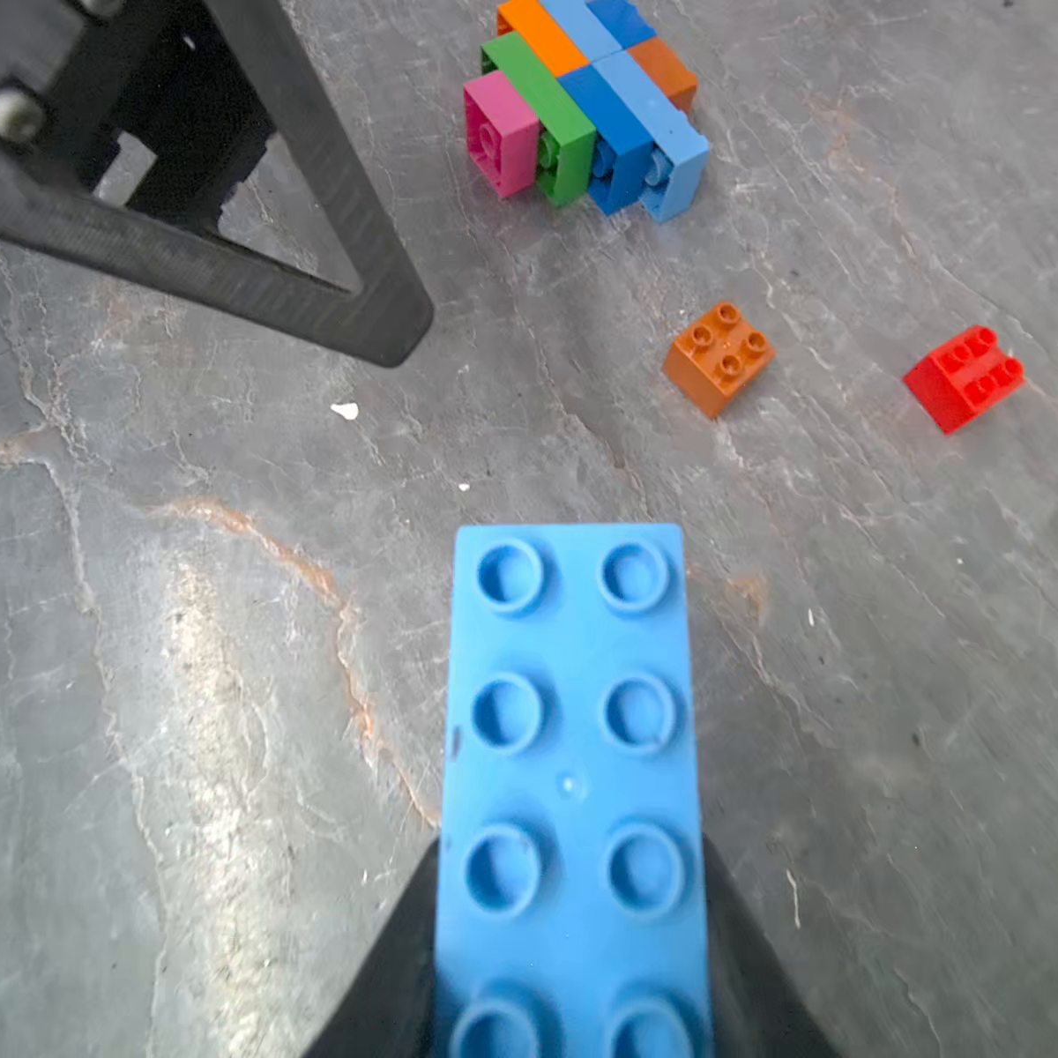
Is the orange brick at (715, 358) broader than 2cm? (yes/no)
yes
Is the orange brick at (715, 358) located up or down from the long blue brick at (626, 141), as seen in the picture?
down
